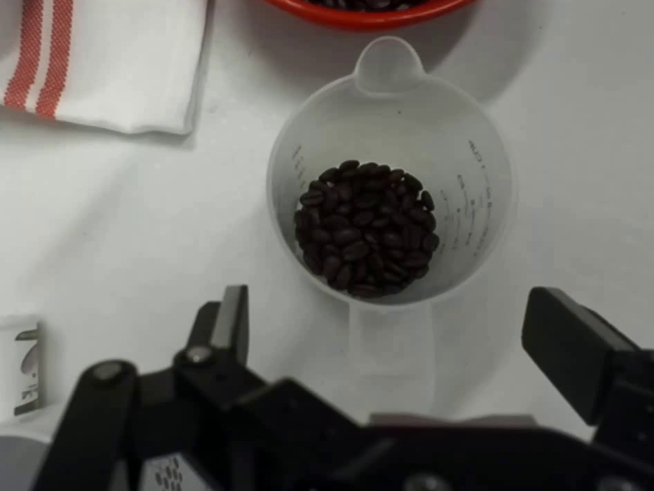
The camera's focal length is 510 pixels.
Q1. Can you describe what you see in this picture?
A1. I see a white surface from above with a translucent measuring cup of dark beans, part of a red bowl, a white cloth with red stripes, and the black fingers of a gripper.

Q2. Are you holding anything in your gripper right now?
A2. No, my gripper is open and does not appear to be holding anything.

Q3. Of the folded red-striped towel @ (122, 73) and the tray-side red bowl @ (374, 21), which has the smaller depth?
A3. tray-side red bowl

Q4. What is the depth value of the spot @ (627, 155)? (in cm) Just the number.
A4. 26.6

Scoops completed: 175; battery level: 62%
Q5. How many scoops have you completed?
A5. 175 scoops

Q6. The surface at (548, 227) closer than 10 cm to the lens? (yes/no)
A6. No.

Q7. Distance of the surface at (74, 404) from the lens? (in cm) Just the number.
A7. 9.5

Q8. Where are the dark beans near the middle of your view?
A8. The dark beans are in the clear plastic measuring cup.

